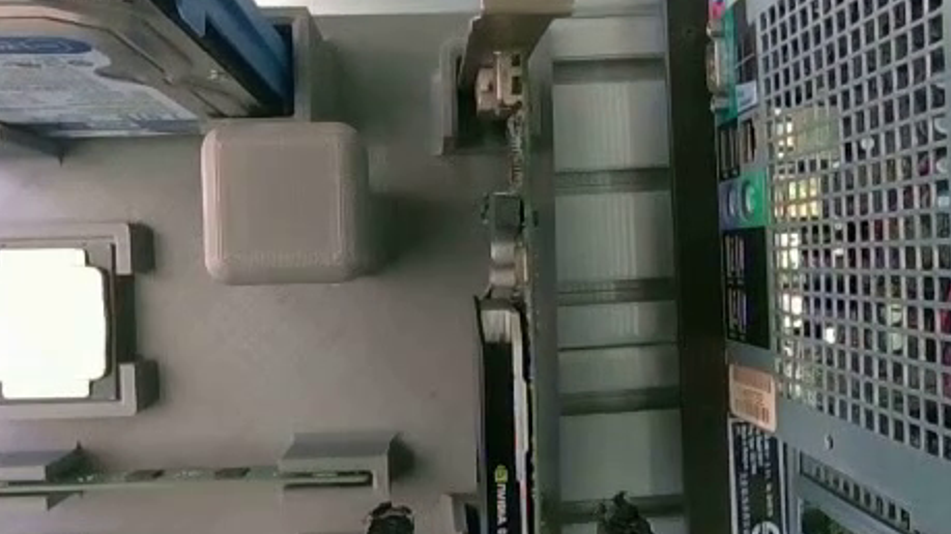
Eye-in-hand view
Question: How wide should I open the fingers to get around the grey post?
Answer: 1.2 inches

Question: As seen in the photo, which lies farther from the camera: the grey post or the gpu?
Options: the grey post | the gpu
Answer: the gpu

Question: If you stretched a string from the gpu at (506, 410) straight to the grey post at (282, 199), how long would it be?
Options: 7.6 inches | 1.8 inches | 3.7 inches
Answer: 3.7 inches

